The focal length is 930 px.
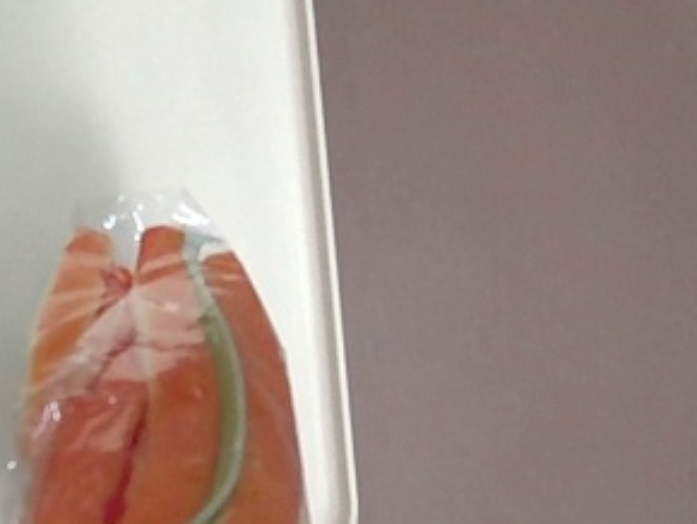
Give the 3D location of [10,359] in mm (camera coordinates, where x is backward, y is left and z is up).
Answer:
(-358, 136, -39)

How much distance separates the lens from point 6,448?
0.359m

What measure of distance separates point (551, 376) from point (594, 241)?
0.200 ft

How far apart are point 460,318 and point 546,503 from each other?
89 millimetres

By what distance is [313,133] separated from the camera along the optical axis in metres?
0.384

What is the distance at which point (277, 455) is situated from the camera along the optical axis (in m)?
0.143

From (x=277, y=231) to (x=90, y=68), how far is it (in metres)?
0.101

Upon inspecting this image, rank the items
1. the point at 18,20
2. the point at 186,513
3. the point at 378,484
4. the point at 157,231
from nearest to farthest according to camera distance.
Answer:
the point at 186,513 < the point at 157,231 < the point at 18,20 < the point at 378,484

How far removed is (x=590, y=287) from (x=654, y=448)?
3.03 inches

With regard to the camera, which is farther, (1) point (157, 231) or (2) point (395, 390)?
(2) point (395, 390)

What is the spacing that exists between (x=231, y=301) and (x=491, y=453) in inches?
10.54

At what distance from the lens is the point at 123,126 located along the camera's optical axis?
36.6cm

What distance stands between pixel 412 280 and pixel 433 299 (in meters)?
0.012

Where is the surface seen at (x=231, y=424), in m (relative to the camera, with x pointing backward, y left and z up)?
(-0.141, 0.018, -0.025)

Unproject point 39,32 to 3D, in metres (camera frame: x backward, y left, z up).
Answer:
(-0.358, 0.124, 0.092)

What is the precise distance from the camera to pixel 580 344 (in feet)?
1.363

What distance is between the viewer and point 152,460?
0.136 m

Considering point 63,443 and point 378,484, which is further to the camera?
point 378,484

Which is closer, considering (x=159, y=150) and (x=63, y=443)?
(x=63, y=443)

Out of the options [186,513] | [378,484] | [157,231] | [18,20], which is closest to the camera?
[186,513]

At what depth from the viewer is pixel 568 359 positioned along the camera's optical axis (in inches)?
16.31

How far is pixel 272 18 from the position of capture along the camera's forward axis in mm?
379

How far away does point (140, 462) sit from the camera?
0.136m
